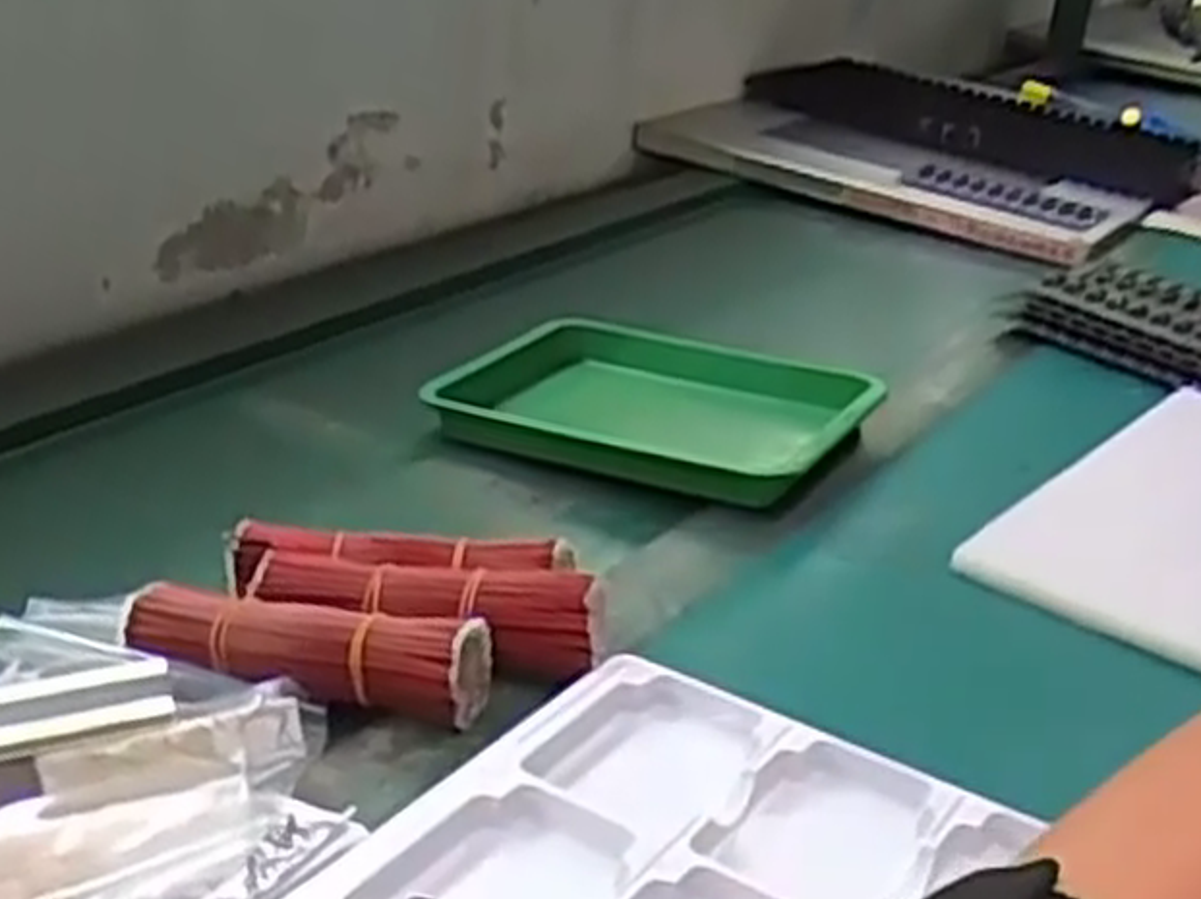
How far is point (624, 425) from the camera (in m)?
0.812
